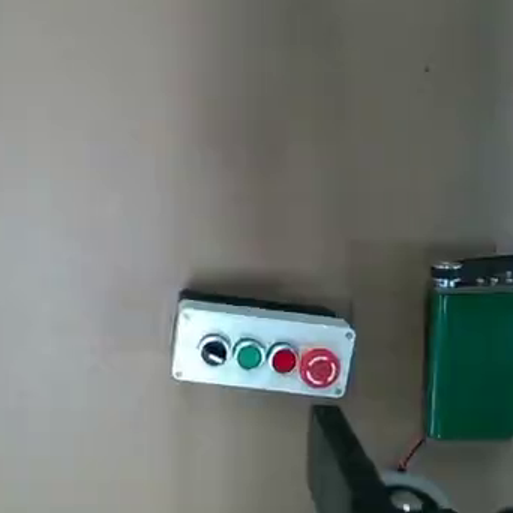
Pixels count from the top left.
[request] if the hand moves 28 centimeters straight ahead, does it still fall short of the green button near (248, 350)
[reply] Yes.
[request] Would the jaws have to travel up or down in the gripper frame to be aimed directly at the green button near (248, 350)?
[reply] down
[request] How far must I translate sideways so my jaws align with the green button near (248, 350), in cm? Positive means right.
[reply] 7.3
